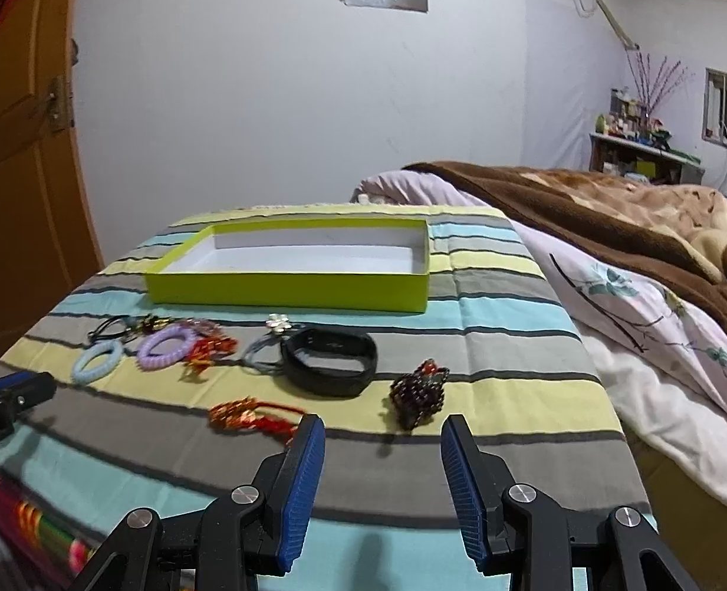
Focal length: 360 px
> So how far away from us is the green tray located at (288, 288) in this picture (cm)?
The green tray located at (288, 288) sits about 30.0 centimetres away.
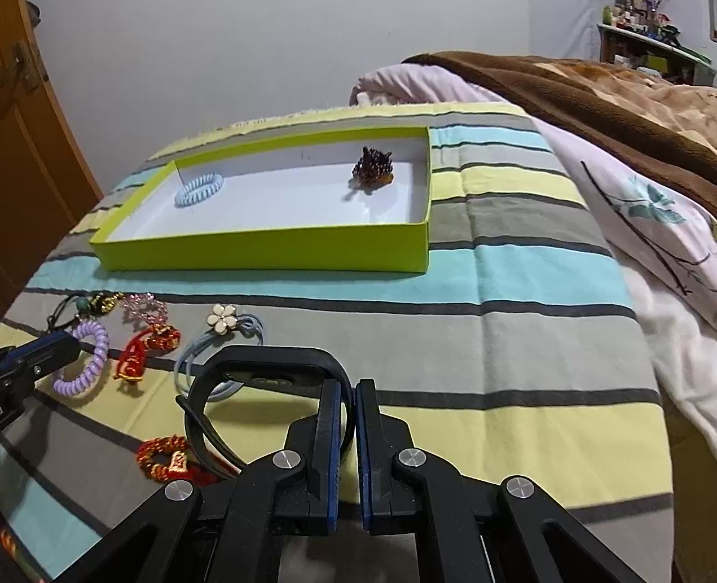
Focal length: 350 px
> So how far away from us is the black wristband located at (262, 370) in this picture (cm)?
The black wristband located at (262, 370) sits about 12.2 centimetres away.
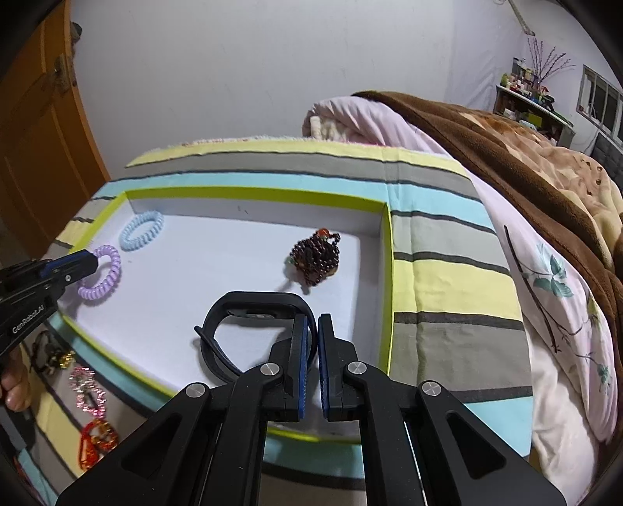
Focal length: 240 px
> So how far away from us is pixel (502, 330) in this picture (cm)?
Pixel (502, 330) sits about 12.2 centimetres away.
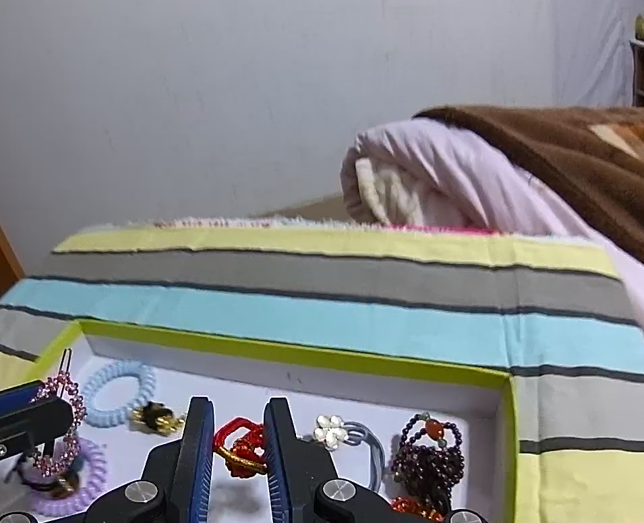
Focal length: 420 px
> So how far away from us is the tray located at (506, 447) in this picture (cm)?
The tray located at (506, 447) sits about 16.4 centimetres away.
